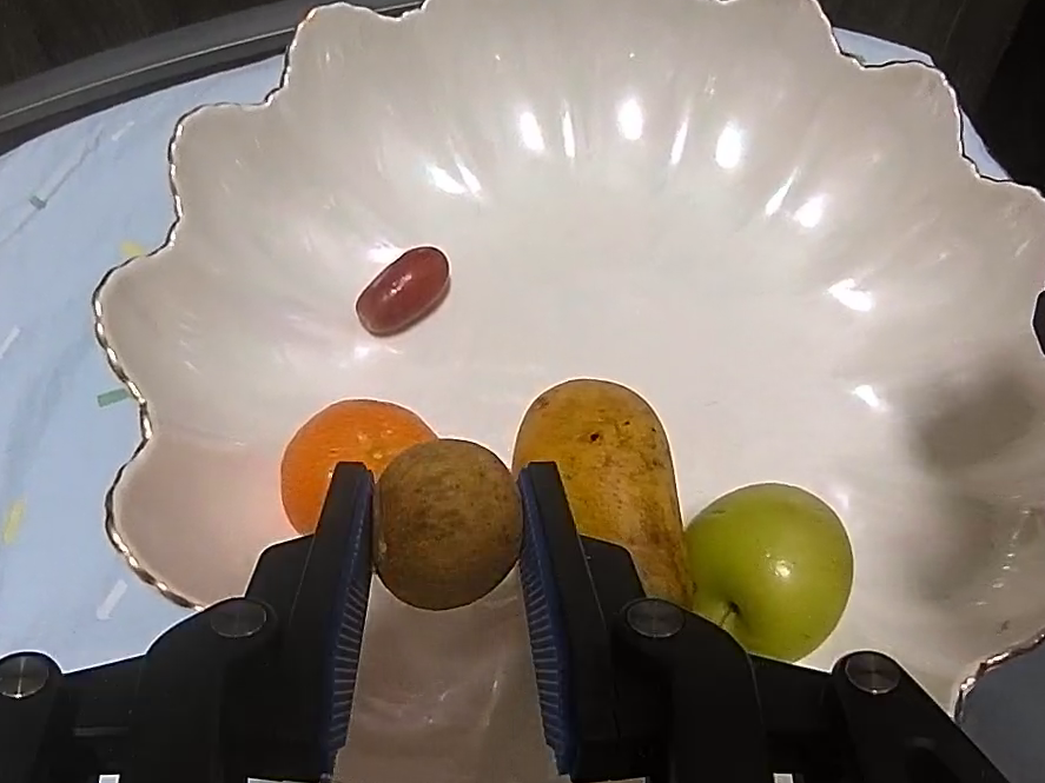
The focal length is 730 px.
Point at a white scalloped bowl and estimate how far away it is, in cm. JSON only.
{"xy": [665, 193], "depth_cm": 26.0}
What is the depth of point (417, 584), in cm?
10.6
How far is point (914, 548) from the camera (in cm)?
17.1
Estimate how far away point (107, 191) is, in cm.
28.7
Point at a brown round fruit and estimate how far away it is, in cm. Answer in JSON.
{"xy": [449, 522], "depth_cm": 10.4}
